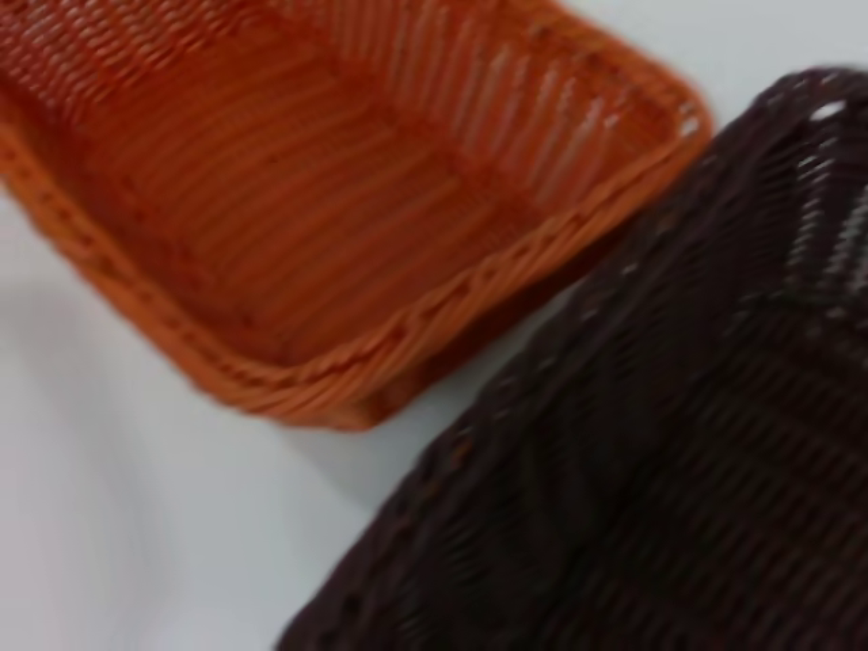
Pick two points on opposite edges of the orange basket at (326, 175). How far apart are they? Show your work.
True size ≈ 18.9 cm
Edges: (27, 214), (631, 214)
Apparent size = 631 − 27 = 604 px
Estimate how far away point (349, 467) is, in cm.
30.1
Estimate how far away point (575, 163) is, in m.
0.322
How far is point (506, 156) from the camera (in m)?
0.348
